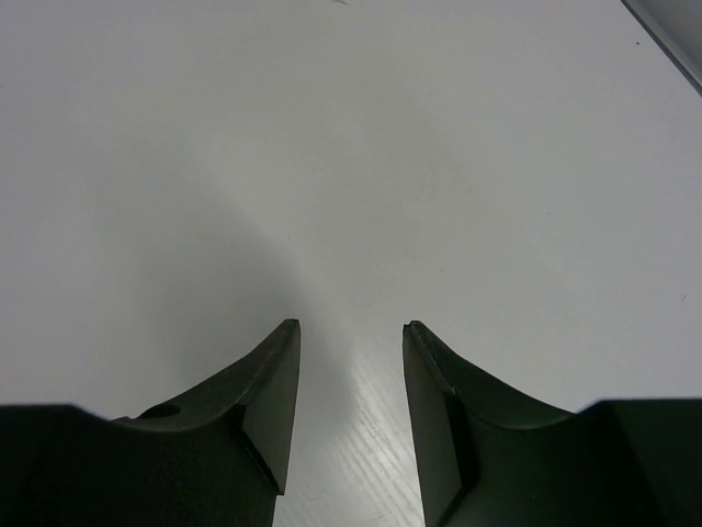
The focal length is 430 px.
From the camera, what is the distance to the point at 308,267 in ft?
0.976

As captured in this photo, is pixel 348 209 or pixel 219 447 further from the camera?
pixel 348 209

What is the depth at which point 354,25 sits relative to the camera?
0.347m

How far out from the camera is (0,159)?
28.6 cm

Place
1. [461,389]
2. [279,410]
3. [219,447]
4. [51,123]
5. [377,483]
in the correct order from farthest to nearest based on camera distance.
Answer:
1. [51,123]
2. [377,483]
3. [279,410]
4. [461,389]
5. [219,447]

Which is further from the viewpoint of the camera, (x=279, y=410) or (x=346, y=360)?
(x=346, y=360)

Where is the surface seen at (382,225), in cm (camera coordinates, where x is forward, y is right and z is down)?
(31.1, 1.7, -3.1)

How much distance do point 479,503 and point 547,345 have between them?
270 mm

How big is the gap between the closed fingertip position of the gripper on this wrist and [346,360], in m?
0.144

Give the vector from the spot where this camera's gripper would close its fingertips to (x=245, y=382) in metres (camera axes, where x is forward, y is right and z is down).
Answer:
(-0.057, -0.022, 0.003)

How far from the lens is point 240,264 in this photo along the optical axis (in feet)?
0.957

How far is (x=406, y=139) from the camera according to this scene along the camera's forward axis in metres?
0.329

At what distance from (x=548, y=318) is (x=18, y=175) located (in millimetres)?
380

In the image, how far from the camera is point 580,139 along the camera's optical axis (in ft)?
1.147

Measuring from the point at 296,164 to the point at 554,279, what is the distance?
0.208 metres

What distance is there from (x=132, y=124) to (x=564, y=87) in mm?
342

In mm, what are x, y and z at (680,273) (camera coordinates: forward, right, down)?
(334, 252, 4)

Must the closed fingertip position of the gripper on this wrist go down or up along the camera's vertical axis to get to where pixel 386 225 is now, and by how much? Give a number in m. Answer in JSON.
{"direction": "up", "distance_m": 0.053}

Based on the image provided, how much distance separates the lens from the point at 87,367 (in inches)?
10.44

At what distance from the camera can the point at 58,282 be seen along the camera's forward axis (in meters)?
0.274

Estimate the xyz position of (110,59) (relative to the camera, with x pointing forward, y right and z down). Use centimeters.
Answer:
(31.2, -18.2, -15.3)

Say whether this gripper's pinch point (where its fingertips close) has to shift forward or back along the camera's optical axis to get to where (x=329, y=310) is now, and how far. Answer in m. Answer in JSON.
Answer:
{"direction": "forward", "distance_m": 0.144}

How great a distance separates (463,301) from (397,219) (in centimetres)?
7.5

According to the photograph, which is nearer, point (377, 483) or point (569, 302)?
point (377, 483)

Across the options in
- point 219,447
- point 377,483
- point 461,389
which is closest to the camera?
point 219,447

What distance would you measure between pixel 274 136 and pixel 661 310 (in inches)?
12.57

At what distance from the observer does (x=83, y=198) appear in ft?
0.944
